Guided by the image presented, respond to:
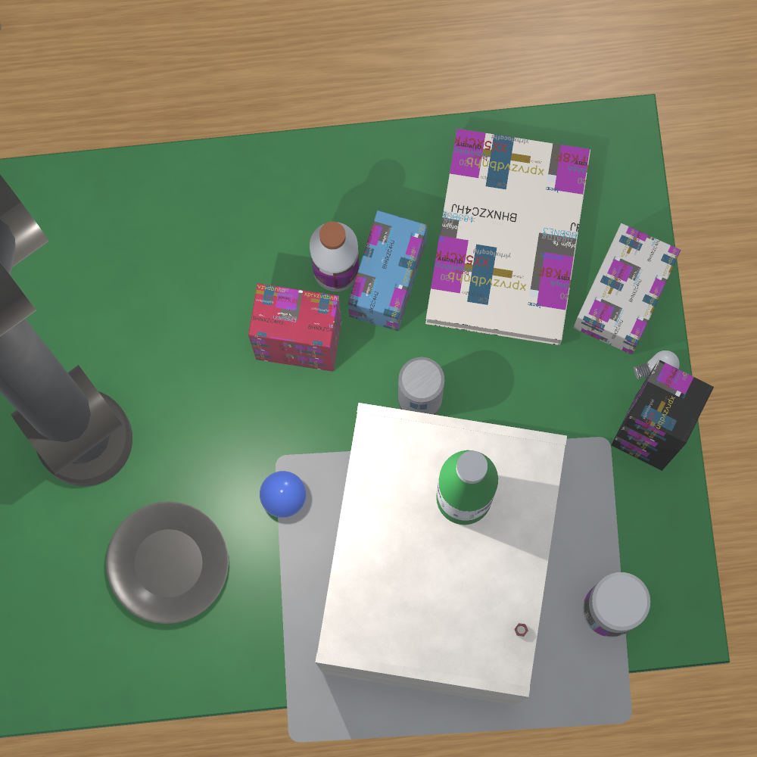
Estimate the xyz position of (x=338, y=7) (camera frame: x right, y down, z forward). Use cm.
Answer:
(-6.7, -60.9, 344.9)

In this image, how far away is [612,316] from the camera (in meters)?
2.495

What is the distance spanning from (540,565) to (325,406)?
410mm

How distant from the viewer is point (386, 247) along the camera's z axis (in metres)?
2.496

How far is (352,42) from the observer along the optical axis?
11.279 feet

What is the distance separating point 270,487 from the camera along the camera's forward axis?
2468 millimetres

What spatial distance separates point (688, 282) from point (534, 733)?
75.7cm

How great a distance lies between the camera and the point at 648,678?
3.242 meters

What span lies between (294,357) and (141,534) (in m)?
0.279

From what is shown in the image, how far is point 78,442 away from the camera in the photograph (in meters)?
2.358

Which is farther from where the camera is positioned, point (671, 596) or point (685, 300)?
point (685, 300)

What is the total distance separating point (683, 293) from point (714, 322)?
2.65 inches

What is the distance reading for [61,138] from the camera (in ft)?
11.190

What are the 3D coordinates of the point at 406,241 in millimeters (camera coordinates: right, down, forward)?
(33, -163, 2497)

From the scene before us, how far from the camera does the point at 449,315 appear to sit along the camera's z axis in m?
2.528

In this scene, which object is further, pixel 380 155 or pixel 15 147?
pixel 15 147
